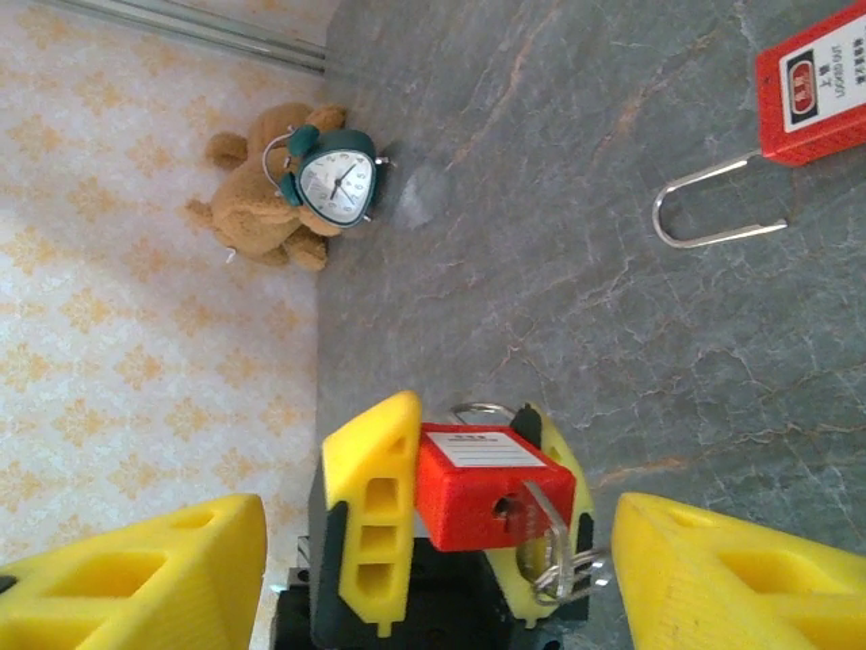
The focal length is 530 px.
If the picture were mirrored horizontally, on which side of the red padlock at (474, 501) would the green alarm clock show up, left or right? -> Right
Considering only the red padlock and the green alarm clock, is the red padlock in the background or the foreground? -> The foreground
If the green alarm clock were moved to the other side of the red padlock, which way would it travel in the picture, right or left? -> Right
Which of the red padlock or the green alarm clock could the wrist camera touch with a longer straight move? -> The green alarm clock
